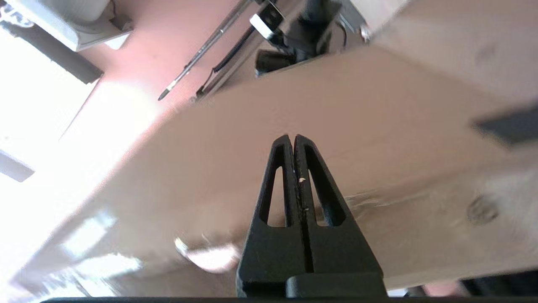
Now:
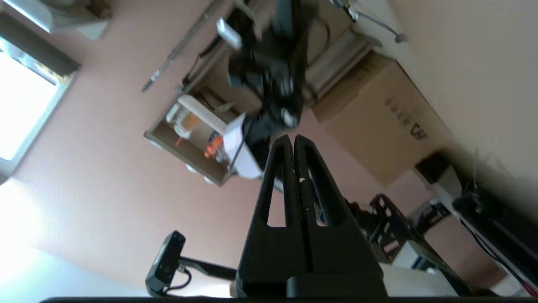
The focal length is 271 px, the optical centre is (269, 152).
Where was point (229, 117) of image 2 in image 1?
hidden
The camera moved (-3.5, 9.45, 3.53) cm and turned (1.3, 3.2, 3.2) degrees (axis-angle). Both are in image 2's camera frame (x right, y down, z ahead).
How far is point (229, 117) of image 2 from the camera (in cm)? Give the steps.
In image 1: hidden, so can't triangulate
Depth by eye ≈ 131.4 cm
